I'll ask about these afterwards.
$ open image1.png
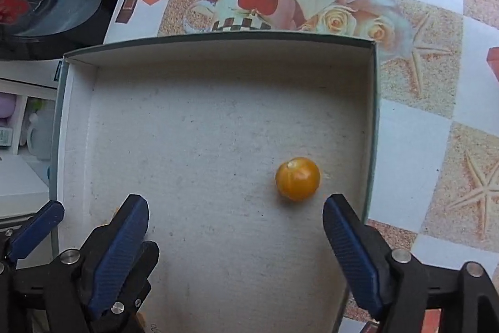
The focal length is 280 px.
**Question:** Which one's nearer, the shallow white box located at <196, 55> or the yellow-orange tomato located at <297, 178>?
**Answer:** the yellow-orange tomato

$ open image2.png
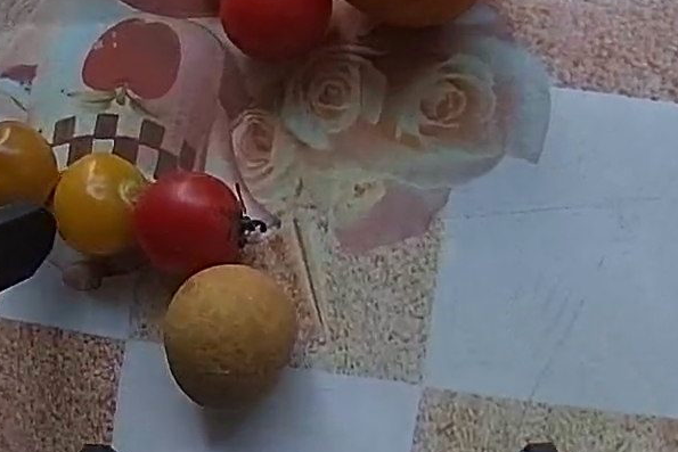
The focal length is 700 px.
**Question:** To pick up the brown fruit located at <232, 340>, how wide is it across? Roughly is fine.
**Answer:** 3 cm

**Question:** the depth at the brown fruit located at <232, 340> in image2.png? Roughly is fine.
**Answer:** 12 cm

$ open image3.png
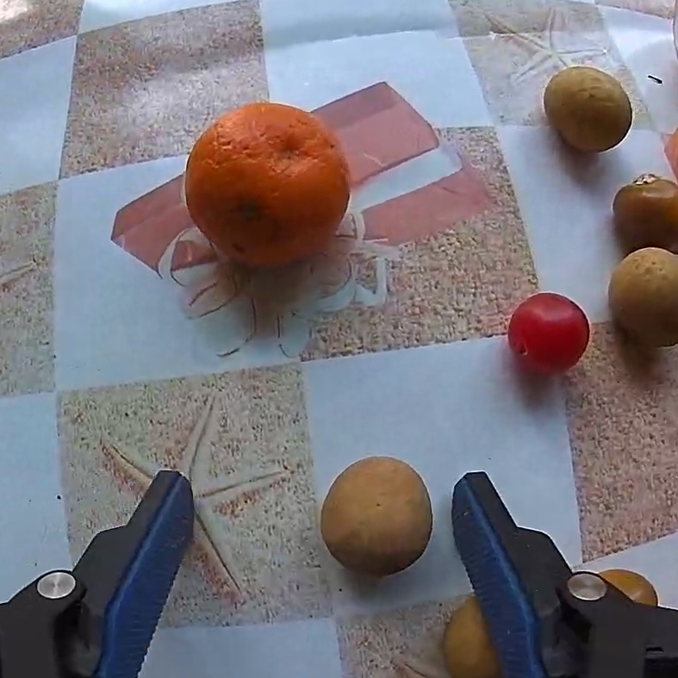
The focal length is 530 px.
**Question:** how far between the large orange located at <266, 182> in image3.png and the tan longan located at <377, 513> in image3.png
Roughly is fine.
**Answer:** 7 cm

